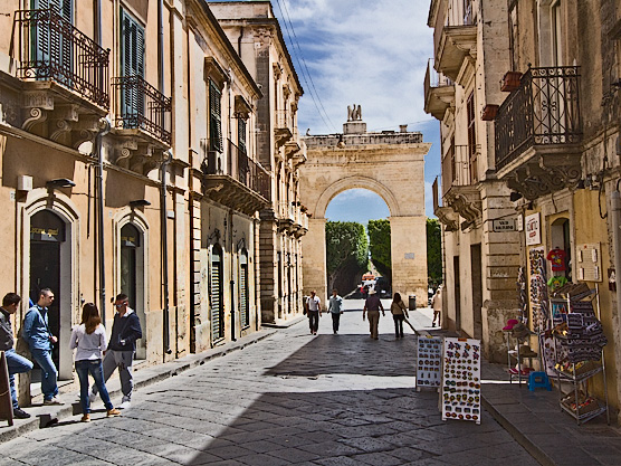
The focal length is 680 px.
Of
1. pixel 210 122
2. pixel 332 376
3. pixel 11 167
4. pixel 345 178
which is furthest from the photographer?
pixel 345 178

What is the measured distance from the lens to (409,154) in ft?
127

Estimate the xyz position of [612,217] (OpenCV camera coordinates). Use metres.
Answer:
(3.02, -0.16, 6.86)

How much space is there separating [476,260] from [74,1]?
34.5ft

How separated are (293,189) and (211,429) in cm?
2700

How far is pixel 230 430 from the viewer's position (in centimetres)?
739

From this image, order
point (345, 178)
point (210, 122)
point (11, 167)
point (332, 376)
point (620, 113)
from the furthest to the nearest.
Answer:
point (345, 178) > point (210, 122) > point (332, 376) > point (11, 167) > point (620, 113)

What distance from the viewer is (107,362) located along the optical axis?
9101 millimetres

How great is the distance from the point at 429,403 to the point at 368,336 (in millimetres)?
11480

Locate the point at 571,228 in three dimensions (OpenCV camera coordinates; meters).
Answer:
(3.30, -0.06, 8.67)

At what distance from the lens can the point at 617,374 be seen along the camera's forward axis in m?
7.11

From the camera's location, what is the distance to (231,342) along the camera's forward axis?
1834 cm

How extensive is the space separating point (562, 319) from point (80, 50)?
7.29 m

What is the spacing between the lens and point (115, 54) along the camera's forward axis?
11.4 meters

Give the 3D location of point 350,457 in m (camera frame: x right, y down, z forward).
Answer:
(0.36, 2.05, 6.24)

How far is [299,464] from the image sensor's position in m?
6.03

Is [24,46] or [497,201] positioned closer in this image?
[24,46]

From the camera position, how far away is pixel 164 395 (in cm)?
993

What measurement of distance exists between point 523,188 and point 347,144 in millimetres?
28798

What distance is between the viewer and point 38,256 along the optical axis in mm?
9303

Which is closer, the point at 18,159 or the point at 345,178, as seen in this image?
the point at 18,159

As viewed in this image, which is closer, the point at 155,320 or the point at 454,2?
the point at 155,320

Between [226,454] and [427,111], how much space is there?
628 inches
